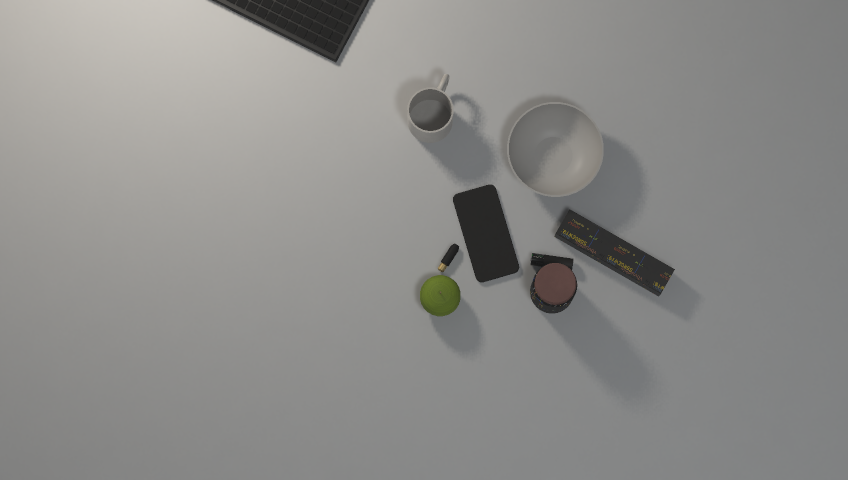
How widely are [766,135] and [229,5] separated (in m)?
0.94

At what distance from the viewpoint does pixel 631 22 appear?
3858 millimetres

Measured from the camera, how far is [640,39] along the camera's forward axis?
3853 millimetres

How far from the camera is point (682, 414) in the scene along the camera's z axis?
12.311 feet

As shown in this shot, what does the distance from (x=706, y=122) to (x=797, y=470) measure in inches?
23.76

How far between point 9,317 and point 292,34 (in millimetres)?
672

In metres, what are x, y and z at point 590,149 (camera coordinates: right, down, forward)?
(0.280, -0.152, 3.800)

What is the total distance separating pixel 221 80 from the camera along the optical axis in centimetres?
383.9

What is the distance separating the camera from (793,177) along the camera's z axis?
12.522ft

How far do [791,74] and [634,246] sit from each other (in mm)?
410

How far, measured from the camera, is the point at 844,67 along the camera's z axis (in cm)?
384.7

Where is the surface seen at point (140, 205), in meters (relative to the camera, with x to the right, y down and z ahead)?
(-0.477, -0.058, 3.805)

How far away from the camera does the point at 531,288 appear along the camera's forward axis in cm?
373.1

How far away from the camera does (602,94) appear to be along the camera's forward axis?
3.84m
